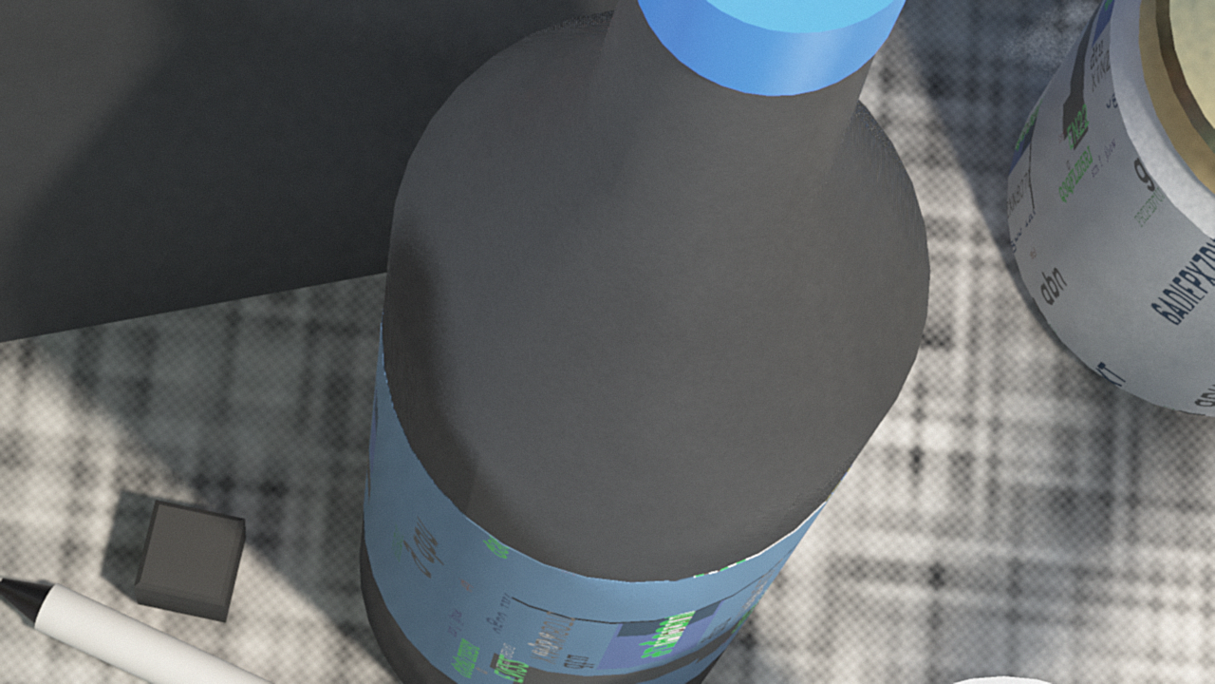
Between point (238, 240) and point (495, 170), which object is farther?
point (238, 240)

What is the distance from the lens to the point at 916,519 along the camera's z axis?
608 millimetres

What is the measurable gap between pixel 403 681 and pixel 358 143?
0.366 feet

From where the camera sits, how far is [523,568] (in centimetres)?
45.1

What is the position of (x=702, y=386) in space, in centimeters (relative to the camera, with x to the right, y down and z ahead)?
(1.2, 0.6, 38.8)

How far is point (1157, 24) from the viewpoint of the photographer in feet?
1.73

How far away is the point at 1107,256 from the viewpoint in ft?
1.89

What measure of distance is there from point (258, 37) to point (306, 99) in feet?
0.10

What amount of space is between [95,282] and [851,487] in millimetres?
156

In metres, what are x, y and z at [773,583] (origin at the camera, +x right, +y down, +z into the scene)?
(0.033, 0.048, 0.601)

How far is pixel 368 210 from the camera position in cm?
57.4

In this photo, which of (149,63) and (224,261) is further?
(224,261)

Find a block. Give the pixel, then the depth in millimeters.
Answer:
(190, 560), 573 millimeters

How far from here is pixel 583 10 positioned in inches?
19.80

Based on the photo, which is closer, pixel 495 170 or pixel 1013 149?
pixel 495 170

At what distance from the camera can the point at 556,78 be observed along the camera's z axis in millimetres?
385

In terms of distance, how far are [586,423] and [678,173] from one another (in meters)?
0.06

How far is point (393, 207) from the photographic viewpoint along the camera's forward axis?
0.57m
